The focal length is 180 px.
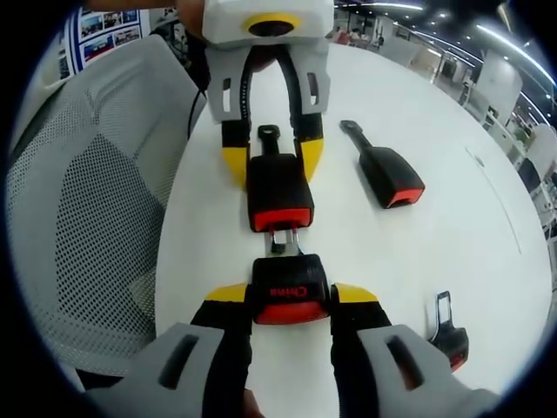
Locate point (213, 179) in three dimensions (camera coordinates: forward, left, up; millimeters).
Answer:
(192, 77, 33)

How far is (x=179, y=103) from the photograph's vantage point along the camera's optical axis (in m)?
0.240

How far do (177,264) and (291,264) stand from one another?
0.322ft

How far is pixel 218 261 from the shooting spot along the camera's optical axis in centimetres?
14.1

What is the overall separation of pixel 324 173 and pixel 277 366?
0.192 m

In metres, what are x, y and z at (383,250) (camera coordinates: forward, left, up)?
(0.151, -0.092, -0.038)

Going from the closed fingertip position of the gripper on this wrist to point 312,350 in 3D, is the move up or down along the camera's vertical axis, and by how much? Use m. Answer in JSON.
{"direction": "down", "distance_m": 0.041}

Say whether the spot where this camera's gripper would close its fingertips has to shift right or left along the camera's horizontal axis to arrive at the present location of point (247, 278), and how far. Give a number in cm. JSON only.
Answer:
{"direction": "left", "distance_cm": 3.2}

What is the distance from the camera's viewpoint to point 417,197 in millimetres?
162

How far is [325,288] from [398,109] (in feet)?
1.353

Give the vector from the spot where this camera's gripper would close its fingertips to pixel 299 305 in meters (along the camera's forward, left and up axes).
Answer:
(-0.022, -0.006, 0.002)

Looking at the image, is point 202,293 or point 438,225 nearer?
point 202,293

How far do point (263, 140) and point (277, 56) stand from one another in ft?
0.374

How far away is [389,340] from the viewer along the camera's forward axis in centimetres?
5.3

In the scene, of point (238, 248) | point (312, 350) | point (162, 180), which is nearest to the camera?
point (312, 350)

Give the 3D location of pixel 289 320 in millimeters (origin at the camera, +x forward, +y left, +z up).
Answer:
(104, -4, -72)

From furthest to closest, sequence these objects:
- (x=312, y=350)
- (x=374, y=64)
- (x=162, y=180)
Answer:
(x=374, y=64) > (x=162, y=180) > (x=312, y=350)

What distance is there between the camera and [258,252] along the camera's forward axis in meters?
0.148

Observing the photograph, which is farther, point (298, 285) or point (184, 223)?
point (184, 223)

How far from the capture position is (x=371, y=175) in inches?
7.21

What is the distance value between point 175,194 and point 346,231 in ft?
0.595

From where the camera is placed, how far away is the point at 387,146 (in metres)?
0.234

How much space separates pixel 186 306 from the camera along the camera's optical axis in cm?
11.8

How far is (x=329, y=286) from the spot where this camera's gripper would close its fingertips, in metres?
0.033

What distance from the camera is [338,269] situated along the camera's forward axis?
14.2cm

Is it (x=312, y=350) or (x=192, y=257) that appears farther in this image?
(x=192, y=257)

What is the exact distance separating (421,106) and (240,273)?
56.8 cm
